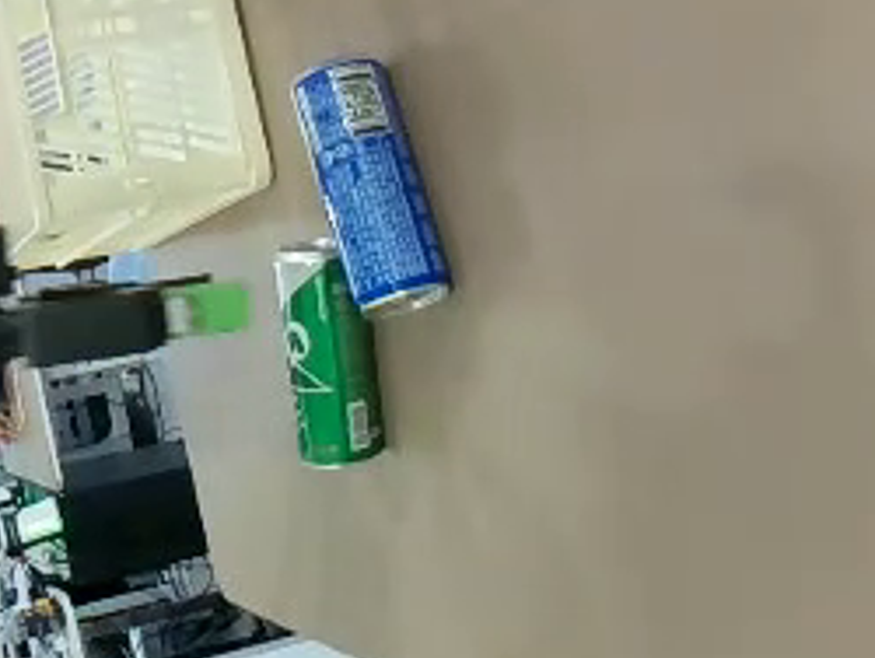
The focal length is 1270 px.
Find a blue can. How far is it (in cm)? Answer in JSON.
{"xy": [348, 103], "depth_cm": 63.1}
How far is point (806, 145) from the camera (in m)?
0.368
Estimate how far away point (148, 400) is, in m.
3.886
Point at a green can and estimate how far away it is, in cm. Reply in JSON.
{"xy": [306, 271], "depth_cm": 72.0}
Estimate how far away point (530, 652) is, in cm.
62.4
